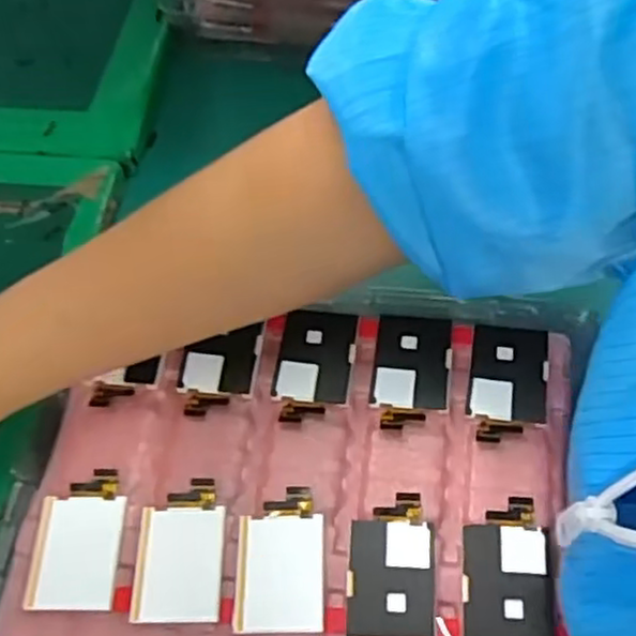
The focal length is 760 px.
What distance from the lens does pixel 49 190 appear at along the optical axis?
0.435 meters

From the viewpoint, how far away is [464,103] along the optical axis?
254 millimetres

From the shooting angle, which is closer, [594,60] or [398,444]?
[594,60]

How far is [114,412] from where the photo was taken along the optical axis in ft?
1.141

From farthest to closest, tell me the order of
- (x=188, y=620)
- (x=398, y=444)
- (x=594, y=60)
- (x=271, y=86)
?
1. (x=271, y=86)
2. (x=398, y=444)
3. (x=188, y=620)
4. (x=594, y=60)

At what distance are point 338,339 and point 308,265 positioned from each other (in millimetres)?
48

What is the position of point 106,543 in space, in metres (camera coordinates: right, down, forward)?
(-0.088, 0.094, 0.318)

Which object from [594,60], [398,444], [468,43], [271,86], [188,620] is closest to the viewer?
[594,60]

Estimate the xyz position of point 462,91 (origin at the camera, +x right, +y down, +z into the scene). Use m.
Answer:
(0.047, -0.074, 0.253)

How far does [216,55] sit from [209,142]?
0.199 ft

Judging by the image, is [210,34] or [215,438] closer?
[215,438]

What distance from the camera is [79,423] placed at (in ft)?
1.134

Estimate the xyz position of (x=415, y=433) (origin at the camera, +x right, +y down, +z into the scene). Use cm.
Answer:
(4.3, 5.1, 33.6)

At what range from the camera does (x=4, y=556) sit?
324 mm

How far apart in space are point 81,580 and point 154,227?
14.6 centimetres

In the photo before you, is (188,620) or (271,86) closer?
(188,620)

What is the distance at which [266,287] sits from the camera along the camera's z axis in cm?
32.3

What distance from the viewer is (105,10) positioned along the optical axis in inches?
20.99

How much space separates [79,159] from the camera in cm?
44.6

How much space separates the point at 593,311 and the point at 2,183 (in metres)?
0.326

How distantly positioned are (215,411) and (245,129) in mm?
213

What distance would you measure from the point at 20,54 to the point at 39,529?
31.6 cm

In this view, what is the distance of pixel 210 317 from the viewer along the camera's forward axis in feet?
1.066
